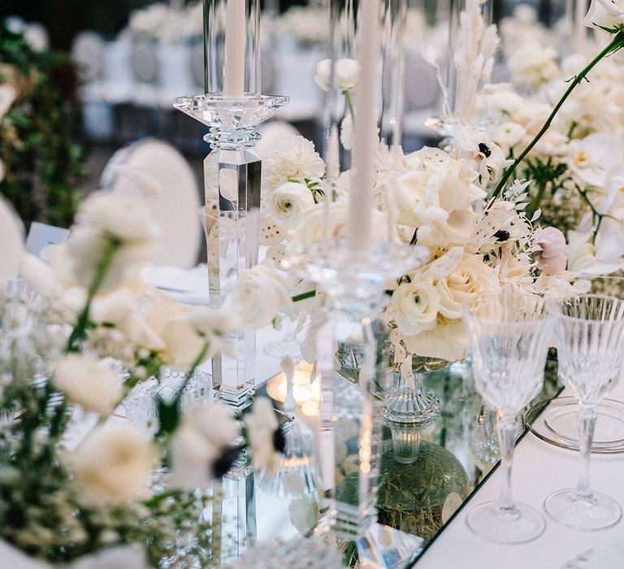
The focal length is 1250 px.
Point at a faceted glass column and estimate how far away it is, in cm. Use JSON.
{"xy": [233, 262], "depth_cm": 115.6}
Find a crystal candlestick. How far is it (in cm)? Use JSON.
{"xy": [370, 388], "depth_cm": 92.6}
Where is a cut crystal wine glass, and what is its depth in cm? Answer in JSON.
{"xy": [507, 392], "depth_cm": 99.8}
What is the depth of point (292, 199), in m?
1.123
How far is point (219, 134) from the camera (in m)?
1.136
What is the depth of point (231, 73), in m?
1.136
